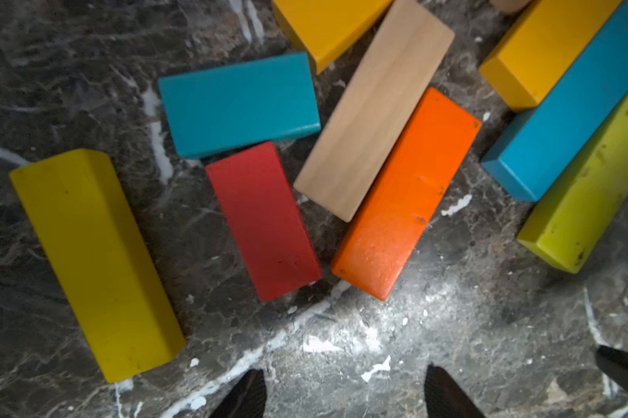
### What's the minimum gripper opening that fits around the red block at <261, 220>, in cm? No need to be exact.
3 centimetres

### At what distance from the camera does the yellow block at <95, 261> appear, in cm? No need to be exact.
11 centimetres

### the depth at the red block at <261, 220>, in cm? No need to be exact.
12 centimetres

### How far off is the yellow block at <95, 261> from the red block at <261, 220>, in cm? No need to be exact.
7 centimetres

